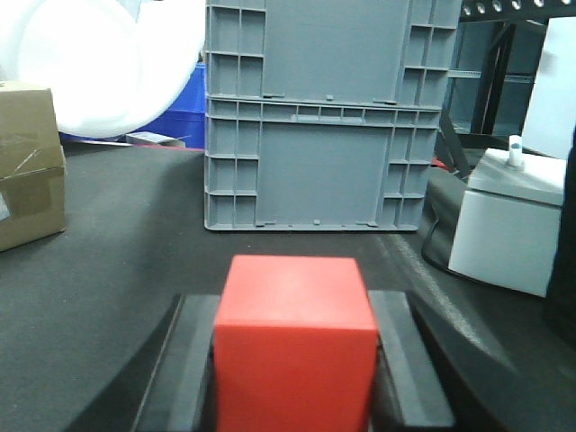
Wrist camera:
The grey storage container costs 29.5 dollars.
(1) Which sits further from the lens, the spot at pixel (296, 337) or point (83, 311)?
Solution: Point (83, 311).
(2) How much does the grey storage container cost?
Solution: The grey storage container costs 29.5 dollars.
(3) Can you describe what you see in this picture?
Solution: A red block is held between dark gripper fingers above a dark surface, with a grey ribbed plastic container standing behind it, a cardboard box on the left and a white object on the right.
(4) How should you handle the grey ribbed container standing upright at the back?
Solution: Grip it firmly by an edge or rib and keep it steady so it doesn't tip over.
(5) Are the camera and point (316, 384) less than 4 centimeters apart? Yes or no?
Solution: No.
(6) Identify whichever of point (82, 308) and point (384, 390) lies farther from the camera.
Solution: Point (82, 308).
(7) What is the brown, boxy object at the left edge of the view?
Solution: It looks like a cardboard box.
